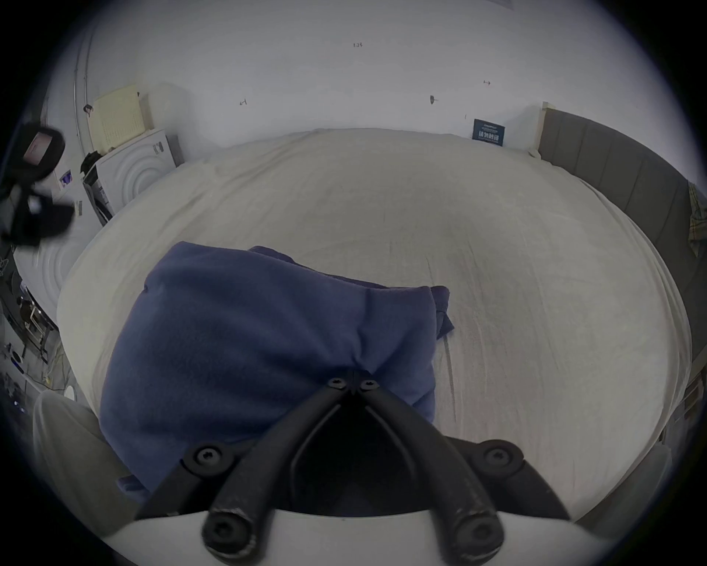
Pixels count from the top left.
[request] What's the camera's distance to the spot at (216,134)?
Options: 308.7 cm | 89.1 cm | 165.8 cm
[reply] 89.1 cm
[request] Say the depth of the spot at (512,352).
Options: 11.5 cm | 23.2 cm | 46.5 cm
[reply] 11.5 cm
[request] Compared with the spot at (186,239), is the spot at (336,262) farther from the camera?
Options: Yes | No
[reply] No
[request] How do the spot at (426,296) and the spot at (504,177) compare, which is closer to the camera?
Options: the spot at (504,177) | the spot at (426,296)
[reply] the spot at (426,296)
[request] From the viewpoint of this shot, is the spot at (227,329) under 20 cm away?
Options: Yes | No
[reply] Yes
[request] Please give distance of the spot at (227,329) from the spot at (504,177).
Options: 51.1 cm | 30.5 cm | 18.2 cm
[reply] 51.1 cm
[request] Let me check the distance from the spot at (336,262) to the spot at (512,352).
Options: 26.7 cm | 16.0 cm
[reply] 16.0 cm
